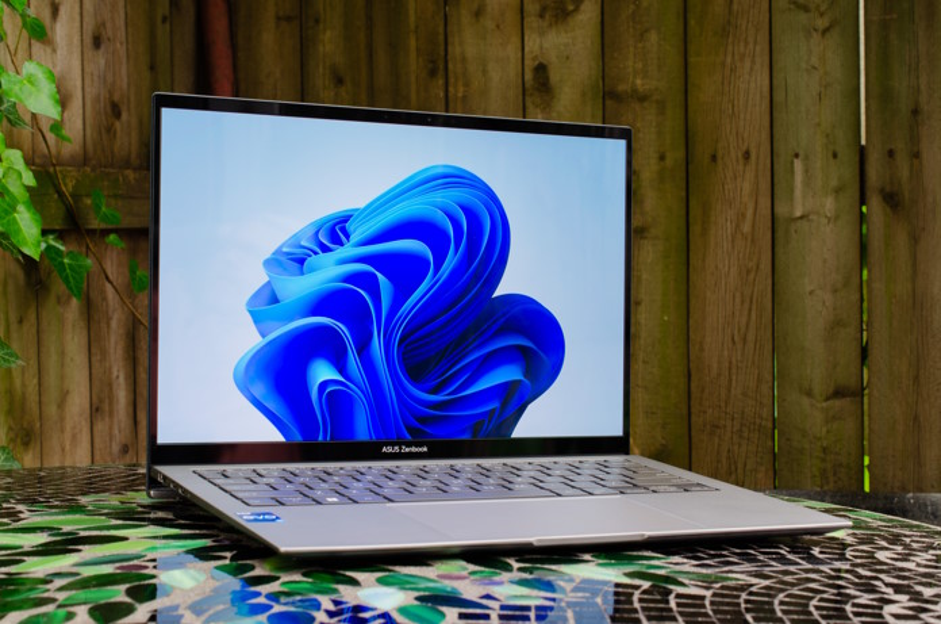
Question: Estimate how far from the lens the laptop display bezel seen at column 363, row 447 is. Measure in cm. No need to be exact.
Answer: About 95 centimetres.

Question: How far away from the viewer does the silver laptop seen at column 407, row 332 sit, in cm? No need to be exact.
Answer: About 95 centimetres.

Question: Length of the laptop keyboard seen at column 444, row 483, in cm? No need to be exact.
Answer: About 28 centimetres.

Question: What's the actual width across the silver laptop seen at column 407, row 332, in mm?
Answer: About 286 millimetres.

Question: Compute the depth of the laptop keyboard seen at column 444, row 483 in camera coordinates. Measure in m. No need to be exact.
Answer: About 0.86 metres.

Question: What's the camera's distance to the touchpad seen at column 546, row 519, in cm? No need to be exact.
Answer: About 78 centimetres.

